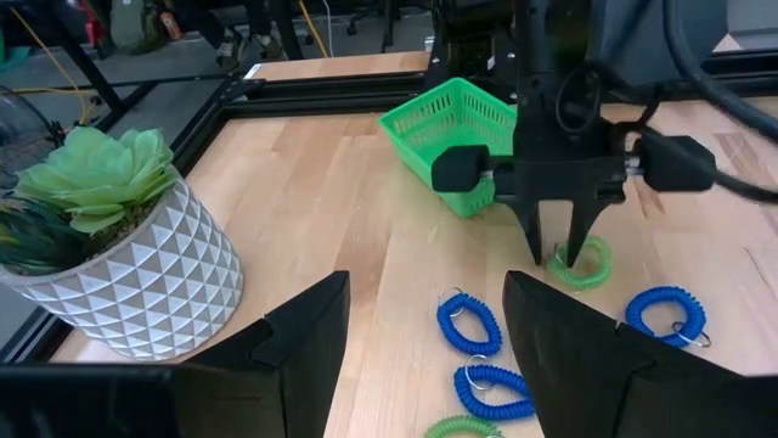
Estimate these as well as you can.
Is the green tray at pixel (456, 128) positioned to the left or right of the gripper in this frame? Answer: right
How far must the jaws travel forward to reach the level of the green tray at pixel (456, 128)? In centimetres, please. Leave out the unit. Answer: 38.9
